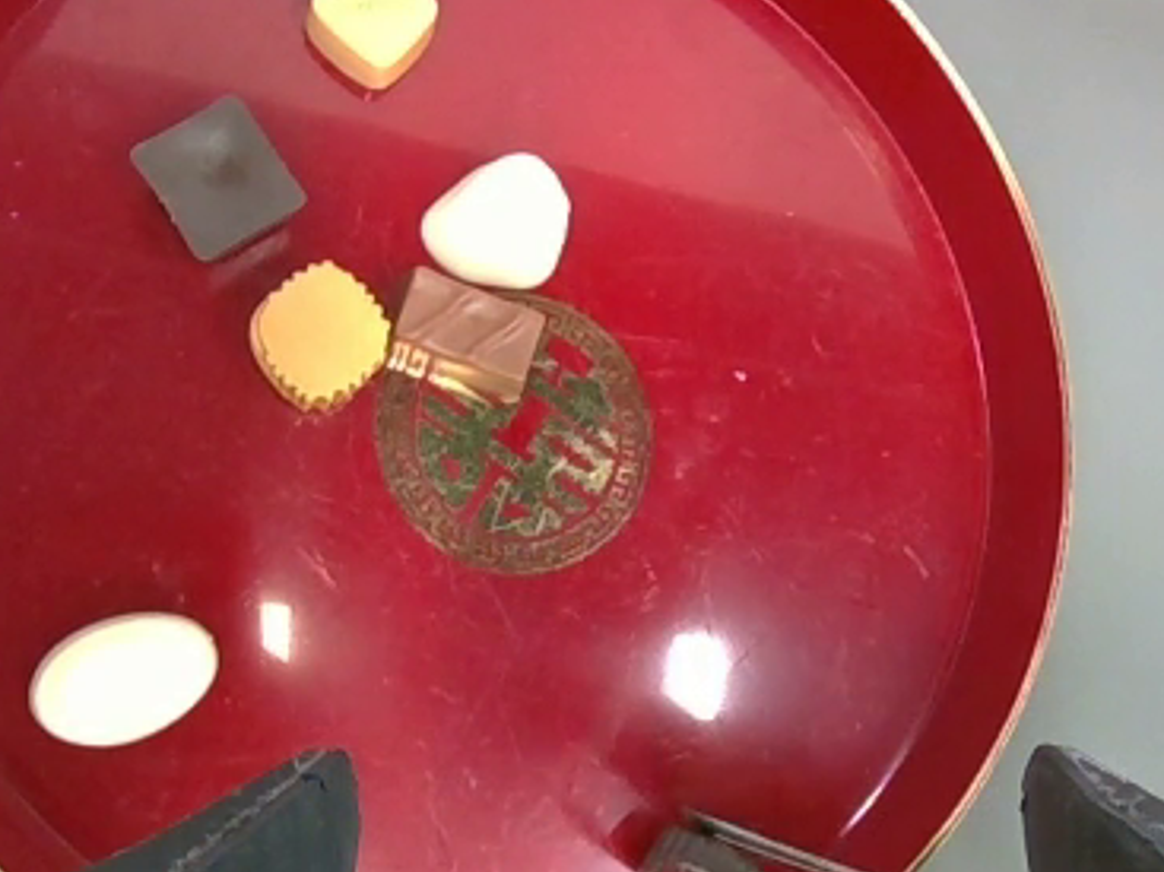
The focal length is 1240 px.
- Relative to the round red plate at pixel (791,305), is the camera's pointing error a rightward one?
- no
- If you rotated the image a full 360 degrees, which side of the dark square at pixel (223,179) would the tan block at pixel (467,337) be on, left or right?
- right
